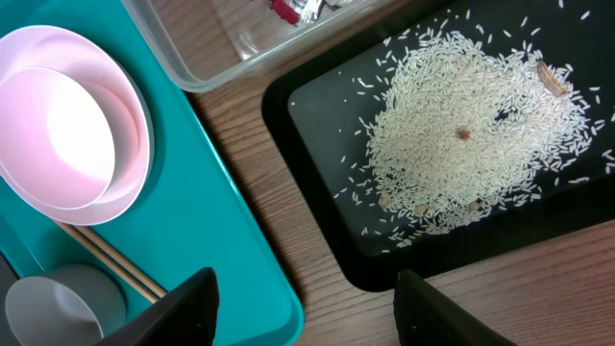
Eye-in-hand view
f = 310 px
Tell me if the teal tray at (x=186, y=230) is further right than the fingers. Answer yes or no. no
What's the straight-line gap from fingertip to the black tray at (x=306, y=110)? Roughly is fine. 194 mm
How far must I push the gripper forward so the fingertips line up with the teal tray at (x=186, y=230)? Roughly is fine. 194 mm
